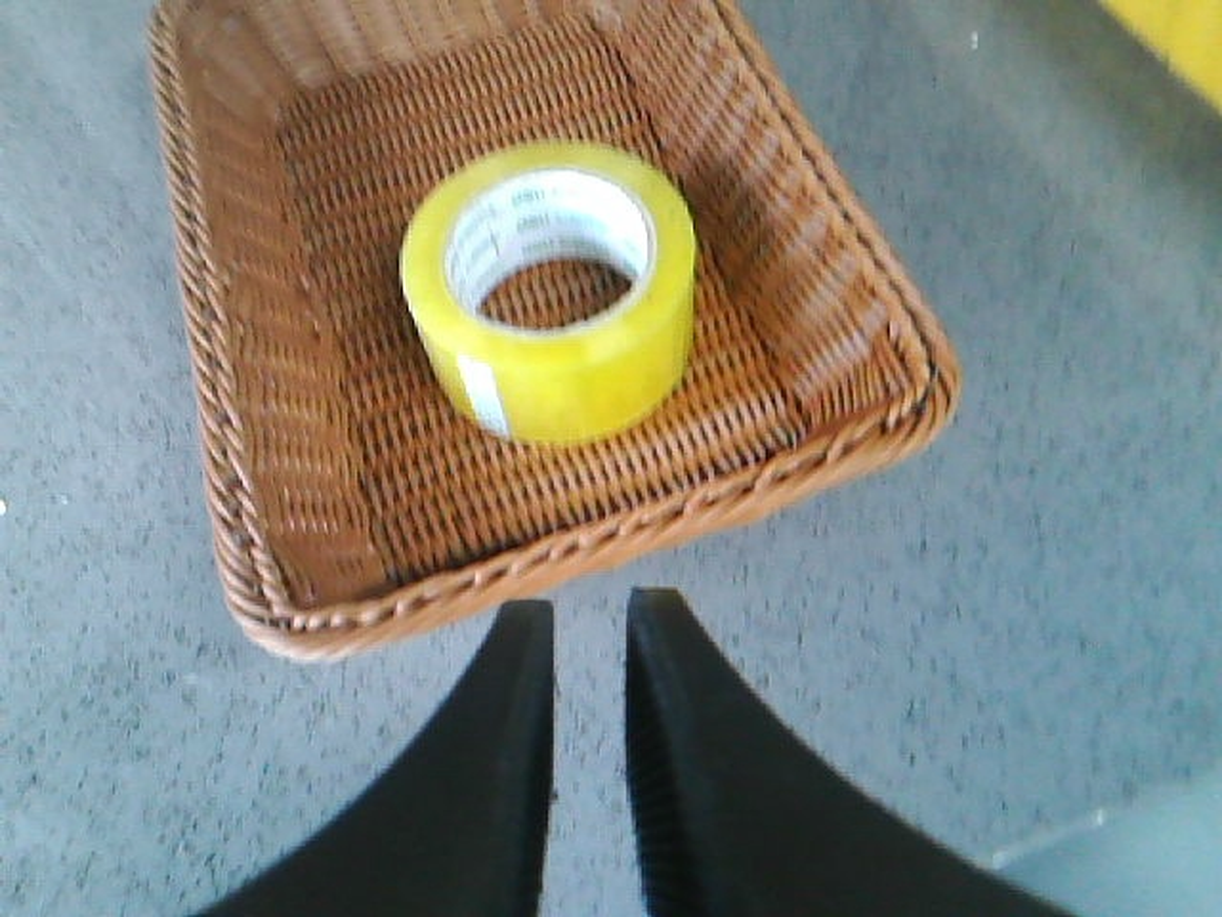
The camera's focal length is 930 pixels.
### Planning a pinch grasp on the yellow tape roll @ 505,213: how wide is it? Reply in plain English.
Somewhere near 10.4 cm.

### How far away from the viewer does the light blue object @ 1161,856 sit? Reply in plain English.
I'd estimate 29.3 cm.

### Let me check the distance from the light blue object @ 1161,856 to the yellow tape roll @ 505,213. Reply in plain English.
Looks like 31.6 cm.

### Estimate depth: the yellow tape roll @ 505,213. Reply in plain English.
It's 37.5 cm away.

